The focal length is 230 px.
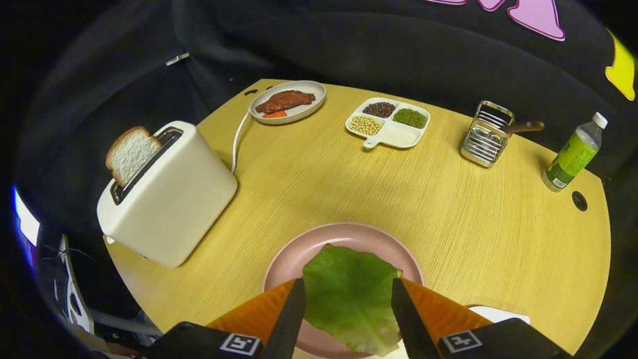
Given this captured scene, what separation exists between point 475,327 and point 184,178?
0.37 meters

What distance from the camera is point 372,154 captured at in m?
0.42

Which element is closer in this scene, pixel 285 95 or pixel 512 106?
pixel 512 106

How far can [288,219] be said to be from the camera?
1.178 feet

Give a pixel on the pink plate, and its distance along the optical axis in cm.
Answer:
[309, 245], 29.4 cm

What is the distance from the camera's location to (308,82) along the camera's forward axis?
2.048 ft

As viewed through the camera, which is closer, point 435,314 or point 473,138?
point 435,314

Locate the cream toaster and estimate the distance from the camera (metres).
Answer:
[167, 193], 0.282 metres

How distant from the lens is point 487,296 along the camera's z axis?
0.680 ft

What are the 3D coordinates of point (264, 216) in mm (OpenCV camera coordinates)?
(-92, 70, 372)

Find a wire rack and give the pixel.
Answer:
[487,134]

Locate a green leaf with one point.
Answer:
(351,301)

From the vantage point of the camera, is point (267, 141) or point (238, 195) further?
point (267, 141)

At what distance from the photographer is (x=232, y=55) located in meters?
0.74

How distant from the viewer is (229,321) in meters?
0.09

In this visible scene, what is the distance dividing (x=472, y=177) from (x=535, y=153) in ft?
0.72

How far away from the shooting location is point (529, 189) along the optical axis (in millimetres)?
288

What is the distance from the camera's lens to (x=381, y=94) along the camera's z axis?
0.56 metres

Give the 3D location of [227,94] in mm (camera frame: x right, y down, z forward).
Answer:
(-445, -464, 954)

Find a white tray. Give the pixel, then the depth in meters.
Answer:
(501, 314), 0.172 meters

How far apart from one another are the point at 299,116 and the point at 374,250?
39.1cm

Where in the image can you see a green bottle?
(572, 153)

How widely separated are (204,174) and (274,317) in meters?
0.30
